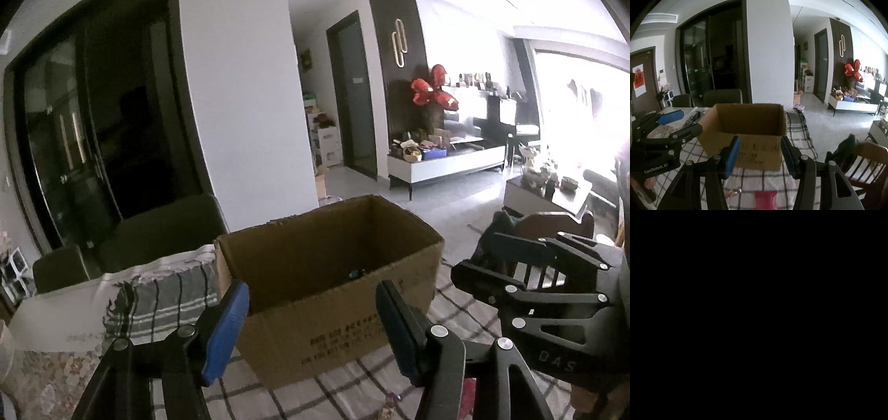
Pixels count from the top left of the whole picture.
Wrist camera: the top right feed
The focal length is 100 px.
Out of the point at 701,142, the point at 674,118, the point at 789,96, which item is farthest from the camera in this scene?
the point at 789,96

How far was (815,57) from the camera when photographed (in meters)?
2.531

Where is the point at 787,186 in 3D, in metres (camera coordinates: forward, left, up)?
(0.204, -0.072, -0.201)

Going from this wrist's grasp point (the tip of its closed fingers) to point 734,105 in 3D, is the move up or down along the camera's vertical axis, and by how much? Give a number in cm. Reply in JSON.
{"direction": "up", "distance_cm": 5.6}

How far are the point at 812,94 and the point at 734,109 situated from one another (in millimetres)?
3312

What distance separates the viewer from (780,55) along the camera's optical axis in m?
1.112

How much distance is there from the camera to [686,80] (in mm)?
1523

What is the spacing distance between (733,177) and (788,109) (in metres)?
0.470

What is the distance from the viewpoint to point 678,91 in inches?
60.89

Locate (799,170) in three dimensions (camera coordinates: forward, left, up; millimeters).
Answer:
(65, -31, -47)

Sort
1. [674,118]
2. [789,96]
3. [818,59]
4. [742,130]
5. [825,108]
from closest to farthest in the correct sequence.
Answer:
[674,118] < [742,130] < [789,96] < [825,108] < [818,59]

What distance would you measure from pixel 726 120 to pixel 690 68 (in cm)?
183.1

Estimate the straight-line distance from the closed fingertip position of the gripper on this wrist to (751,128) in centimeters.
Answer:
23.1

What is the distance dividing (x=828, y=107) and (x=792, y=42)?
177.6 centimetres

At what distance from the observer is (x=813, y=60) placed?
271.3 cm

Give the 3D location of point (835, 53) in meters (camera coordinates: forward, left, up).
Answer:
(1.446, -1.660, 1.271)

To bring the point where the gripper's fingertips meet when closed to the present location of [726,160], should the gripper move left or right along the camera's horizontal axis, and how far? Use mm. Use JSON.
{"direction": "left", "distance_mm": 30}

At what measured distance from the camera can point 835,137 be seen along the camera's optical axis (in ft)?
3.995

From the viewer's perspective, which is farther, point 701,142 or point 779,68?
point 779,68

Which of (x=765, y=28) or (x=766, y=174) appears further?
(x=765, y=28)

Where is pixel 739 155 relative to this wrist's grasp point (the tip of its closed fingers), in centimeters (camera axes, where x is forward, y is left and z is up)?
(9.7, 5.4, -7.4)

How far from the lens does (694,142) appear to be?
36.3 centimetres

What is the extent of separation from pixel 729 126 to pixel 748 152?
0.183 metres

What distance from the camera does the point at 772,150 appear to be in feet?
0.650

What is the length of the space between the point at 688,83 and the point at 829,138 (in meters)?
2.731

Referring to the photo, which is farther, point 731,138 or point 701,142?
point 701,142

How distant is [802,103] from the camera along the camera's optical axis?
243.1 centimetres
